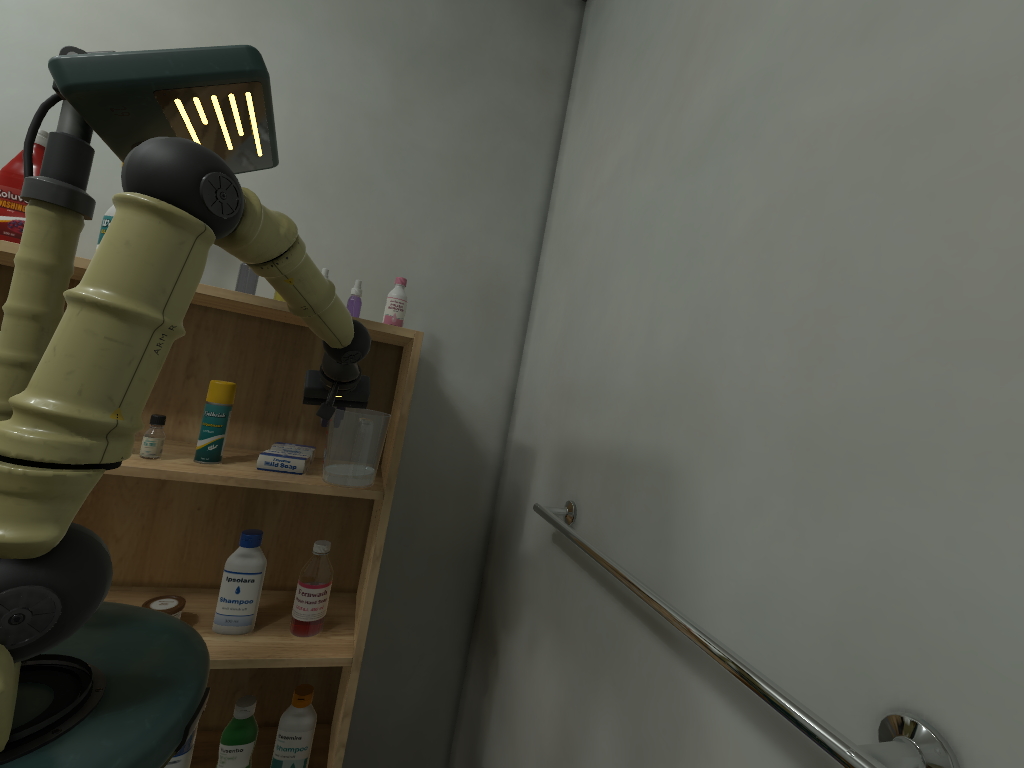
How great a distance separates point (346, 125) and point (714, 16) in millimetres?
885

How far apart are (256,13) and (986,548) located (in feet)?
5.272

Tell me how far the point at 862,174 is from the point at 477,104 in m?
1.109

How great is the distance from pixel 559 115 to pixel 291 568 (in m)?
1.488

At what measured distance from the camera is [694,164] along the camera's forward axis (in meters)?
0.688

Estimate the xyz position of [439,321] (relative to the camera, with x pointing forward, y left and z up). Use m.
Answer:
(1.230, 0.206, 0.177)

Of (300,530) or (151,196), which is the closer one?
(151,196)

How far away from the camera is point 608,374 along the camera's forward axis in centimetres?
81.9

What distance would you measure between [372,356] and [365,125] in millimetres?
618

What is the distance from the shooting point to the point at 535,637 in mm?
903

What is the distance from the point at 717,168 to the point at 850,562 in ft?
1.760

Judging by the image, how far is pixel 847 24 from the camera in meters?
0.477

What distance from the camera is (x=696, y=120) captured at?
0.704 metres

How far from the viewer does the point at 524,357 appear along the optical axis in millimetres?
1289

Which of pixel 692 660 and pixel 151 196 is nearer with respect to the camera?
pixel 151 196

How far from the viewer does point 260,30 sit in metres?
1.076

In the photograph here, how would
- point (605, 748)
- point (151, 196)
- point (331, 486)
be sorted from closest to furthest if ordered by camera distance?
1. point (151, 196)
2. point (605, 748)
3. point (331, 486)

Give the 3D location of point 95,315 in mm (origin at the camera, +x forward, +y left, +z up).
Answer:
(374, 359, 59)

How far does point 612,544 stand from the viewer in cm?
71.0

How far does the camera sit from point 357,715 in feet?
3.886

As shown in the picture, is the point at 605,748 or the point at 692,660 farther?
the point at 605,748

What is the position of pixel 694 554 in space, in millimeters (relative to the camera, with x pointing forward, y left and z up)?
(544, -229, -214)

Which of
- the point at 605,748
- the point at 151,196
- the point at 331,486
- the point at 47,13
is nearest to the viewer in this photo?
the point at 151,196
